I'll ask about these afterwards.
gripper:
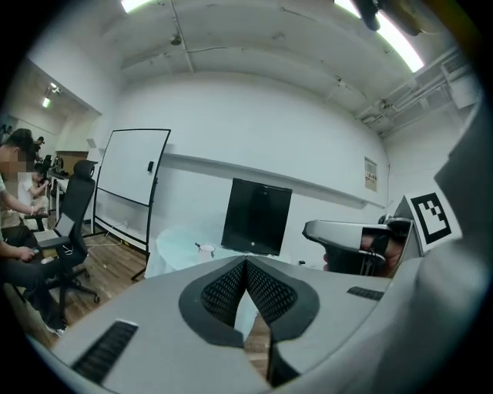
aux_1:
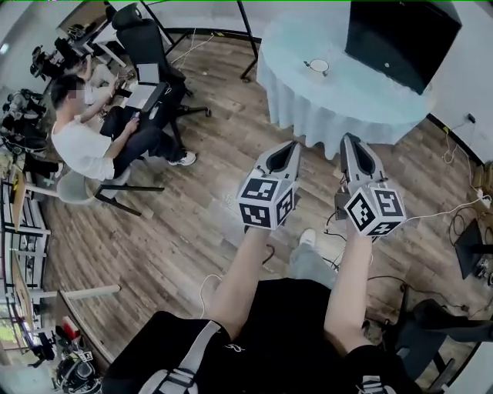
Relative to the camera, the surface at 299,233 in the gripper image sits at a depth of 1.40 meters.
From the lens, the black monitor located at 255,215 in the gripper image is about 0.72 meters away.
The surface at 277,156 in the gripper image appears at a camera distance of 1.27 meters.
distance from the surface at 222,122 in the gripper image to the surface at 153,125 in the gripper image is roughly 0.97 meters
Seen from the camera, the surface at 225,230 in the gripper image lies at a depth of 0.72 meters.
